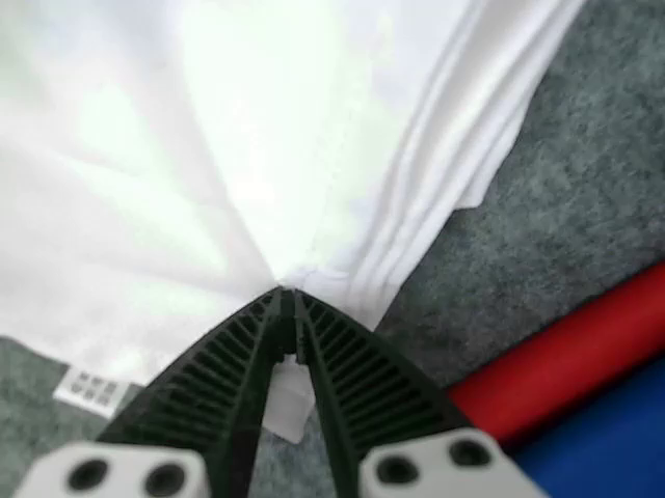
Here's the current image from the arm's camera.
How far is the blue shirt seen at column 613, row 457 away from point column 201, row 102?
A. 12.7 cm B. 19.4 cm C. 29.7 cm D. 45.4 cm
A
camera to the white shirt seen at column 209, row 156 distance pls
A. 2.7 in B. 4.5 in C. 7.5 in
B
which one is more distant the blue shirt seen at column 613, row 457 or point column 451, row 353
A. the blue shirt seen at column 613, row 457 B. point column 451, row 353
B
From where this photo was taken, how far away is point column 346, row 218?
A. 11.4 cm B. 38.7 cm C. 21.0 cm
A
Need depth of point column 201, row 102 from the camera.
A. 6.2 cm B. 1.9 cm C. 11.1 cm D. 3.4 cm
C
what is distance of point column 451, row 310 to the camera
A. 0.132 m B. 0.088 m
A
